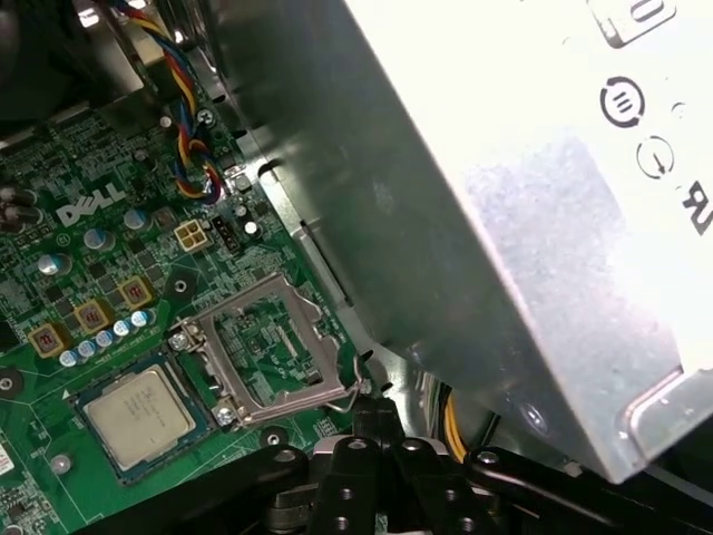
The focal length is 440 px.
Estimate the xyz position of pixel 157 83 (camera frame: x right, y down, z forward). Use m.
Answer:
(-0.076, -0.073, 0.166)

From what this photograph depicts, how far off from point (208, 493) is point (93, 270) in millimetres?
122

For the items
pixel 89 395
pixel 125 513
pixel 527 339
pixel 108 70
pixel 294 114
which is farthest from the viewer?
pixel 89 395

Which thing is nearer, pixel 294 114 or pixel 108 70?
pixel 294 114

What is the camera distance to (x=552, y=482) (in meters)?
0.10

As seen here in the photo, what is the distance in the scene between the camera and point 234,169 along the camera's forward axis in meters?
0.18

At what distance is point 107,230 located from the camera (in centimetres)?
17.7

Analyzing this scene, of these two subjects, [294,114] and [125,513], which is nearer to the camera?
[125,513]

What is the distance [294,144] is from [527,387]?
91mm

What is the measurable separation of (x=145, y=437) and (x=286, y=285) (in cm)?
8.2

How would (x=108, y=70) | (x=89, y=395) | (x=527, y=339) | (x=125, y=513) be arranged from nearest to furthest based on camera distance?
(x=527, y=339), (x=125, y=513), (x=108, y=70), (x=89, y=395)

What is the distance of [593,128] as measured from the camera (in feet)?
0.18

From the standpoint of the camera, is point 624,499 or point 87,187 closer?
point 624,499

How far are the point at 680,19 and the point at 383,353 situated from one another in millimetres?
166

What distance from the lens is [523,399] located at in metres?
0.07

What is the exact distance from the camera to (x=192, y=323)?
179 mm

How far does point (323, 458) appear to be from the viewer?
112mm

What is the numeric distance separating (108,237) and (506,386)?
0.17m

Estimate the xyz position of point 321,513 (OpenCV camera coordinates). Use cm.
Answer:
(-0.6, 4.3, 7.9)

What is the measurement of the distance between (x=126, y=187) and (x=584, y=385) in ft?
0.59

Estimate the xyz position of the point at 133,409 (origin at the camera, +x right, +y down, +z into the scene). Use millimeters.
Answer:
(-88, 53, 171)

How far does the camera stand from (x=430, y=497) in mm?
88

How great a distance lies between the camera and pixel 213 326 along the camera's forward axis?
18.2cm
